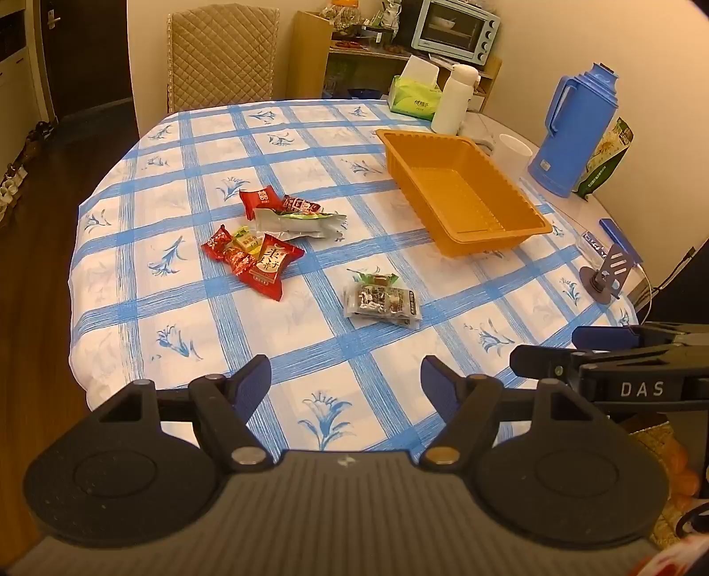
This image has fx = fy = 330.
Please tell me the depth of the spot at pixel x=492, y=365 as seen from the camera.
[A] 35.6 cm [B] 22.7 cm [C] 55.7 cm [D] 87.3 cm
[A] 35.6 cm
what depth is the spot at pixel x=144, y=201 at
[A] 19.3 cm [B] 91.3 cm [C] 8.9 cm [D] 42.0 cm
[D] 42.0 cm
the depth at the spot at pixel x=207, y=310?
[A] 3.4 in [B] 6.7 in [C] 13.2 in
[C] 13.2 in
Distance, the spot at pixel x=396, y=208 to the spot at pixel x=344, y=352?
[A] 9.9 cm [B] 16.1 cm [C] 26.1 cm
[C] 26.1 cm
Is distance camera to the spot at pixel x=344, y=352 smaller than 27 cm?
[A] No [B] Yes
[A] No
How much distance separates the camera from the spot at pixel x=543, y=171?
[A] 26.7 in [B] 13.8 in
[A] 26.7 in
